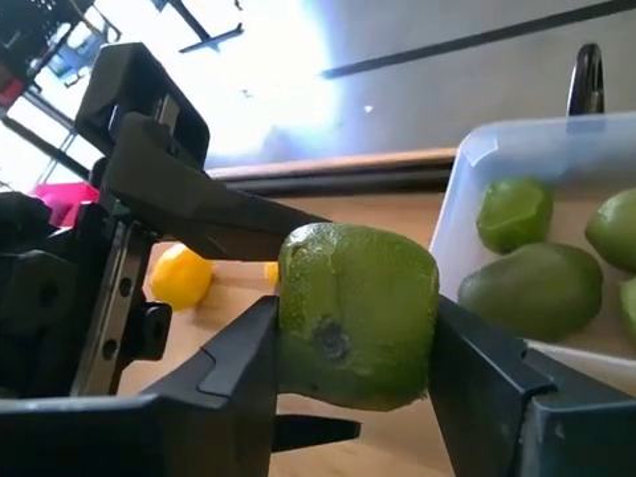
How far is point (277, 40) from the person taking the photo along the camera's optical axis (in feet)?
8.916

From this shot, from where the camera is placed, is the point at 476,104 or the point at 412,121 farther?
the point at 412,121

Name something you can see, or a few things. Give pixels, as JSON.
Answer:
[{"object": "clear basket", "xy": [577, 138]}]

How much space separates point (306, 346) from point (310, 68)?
7.890 feet

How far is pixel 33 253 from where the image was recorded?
0.413 feet

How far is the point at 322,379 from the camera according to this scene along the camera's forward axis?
8.7 cm

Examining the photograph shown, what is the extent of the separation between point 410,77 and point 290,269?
1895 mm

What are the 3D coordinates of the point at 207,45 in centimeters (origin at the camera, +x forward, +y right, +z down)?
(331.2, -85.3, -148.6)

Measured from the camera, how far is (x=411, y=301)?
0.288 ft

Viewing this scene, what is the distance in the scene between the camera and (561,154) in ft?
0.802

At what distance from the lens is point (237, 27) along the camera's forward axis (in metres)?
3.163

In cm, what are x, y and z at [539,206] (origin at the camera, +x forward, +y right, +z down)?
(24.0, 12.5, -1.8)

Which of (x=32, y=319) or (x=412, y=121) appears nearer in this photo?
(x=32, y=319)

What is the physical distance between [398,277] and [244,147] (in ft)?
7.444

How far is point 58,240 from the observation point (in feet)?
0.446

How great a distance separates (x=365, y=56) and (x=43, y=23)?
1.606m

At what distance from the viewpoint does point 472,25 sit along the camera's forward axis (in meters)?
1.770

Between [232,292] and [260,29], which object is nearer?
[232,292]
